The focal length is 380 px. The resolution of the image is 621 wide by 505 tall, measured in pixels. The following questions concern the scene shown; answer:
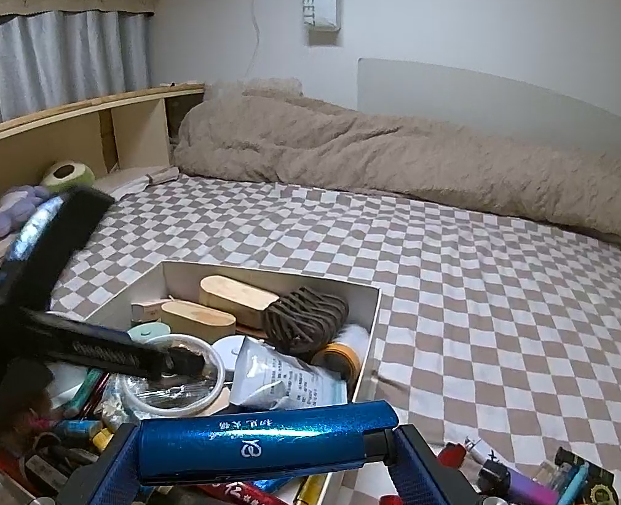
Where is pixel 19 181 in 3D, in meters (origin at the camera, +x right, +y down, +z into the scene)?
(-0.844, -0.263, 0.880)

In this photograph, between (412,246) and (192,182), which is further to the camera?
(192,182)

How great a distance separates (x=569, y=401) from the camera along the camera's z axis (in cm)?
36.1

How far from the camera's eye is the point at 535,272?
0.670 meters

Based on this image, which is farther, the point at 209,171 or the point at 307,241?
the point at 209,171

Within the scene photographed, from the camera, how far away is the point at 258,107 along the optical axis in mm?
1152

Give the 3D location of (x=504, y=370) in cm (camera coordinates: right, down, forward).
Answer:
(24.9, 13.5, 41.9)

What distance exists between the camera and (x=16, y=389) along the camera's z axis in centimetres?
14.5

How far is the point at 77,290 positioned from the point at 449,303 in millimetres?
616

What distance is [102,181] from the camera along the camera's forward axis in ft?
3.705

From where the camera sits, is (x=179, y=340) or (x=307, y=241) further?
(x=307, y=241)

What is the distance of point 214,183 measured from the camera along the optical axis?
112.7 cm

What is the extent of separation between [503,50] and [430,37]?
25.3 cm

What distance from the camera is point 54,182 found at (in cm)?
89.5

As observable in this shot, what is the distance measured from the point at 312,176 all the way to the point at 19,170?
2.894 feet

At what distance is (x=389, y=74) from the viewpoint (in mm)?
1215

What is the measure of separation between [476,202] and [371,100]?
1.819ft

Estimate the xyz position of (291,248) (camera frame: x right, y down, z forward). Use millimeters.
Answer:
(-37, -8, 729)

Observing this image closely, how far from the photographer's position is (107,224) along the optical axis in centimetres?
82.3

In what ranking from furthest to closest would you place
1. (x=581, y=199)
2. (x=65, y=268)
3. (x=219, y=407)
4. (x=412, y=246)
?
(x=581, y=199) > (x=412, y=246) > (x=219, y=407) > (x=65, y=268)

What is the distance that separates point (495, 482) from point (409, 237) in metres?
0.571

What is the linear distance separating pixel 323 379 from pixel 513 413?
0.768ft

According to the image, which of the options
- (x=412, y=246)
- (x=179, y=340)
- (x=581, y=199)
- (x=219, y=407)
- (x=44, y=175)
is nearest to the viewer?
(x=219, y=407)
